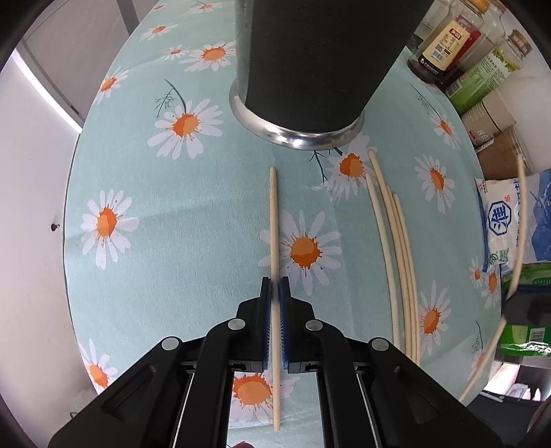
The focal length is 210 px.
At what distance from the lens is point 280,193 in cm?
14.0

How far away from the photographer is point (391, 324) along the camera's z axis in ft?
0.43

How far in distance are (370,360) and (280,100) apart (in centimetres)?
14.1

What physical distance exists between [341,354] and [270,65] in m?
0.14

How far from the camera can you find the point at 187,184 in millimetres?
134

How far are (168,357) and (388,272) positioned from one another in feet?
0.47

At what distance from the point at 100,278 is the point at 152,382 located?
0.12 m

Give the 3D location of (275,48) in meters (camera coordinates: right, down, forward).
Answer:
(-0.001, -0.091, 0.077)

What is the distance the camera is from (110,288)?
11.5 cm

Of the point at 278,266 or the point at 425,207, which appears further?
the point at 425,207

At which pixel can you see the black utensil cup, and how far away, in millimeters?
[310,62], 80 millimeters

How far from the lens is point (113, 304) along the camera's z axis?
0.370 feet

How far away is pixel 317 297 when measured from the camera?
0.13 m

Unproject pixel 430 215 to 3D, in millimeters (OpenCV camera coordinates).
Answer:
(136, -13, 152)

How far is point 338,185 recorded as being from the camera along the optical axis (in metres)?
0.15

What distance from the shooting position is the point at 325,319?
0.13 meters

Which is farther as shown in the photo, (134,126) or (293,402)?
(134,126)
